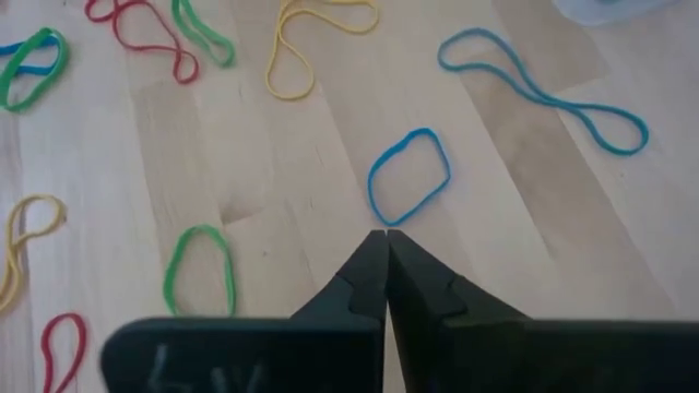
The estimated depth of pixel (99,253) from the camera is 24cm.
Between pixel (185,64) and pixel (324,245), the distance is 18cm.
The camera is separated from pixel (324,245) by 23cm.
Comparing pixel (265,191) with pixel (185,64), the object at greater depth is pixel (185,64).
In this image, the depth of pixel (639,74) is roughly 24cm.
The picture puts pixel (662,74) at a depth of 23cm.
